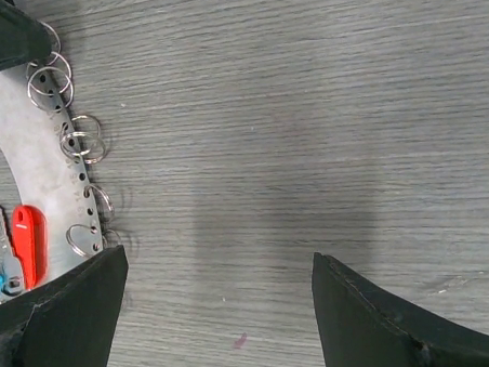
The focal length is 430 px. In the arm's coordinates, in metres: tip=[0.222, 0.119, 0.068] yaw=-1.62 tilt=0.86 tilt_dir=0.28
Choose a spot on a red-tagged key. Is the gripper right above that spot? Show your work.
Red-tagged key: at (29, 243)
Where the gripper would land: (259, 242)
Offset right in the picture ≈ -0.130 m
Offset up in the picture ≈ -0.006 m
Picture right, in the arm's axes = (cos(yaw), sin(yaw)) = (cos(-1.62), sin(-1.62)) = (-0.049, -0.999)
Picture up, in the arm's axes = (-sin(yaw), cos(yaw)) = (0.999, -0.049)
Move = offset right × picture right + offset up × picture up = -0.130 × (-0.049, -0.999) + (-0.006) × (0.999, -0.049) = (0.000, 0.130) m
Goal = tip + move = (0.222, 0.119) + (0.000, 0.130) = (0.222, 0.249) m
Length of the move = √(0.000² + 0.130²) = 0.130 m
Lined up (within 0.02 m)? 0.130 ≥ 0.02, so no
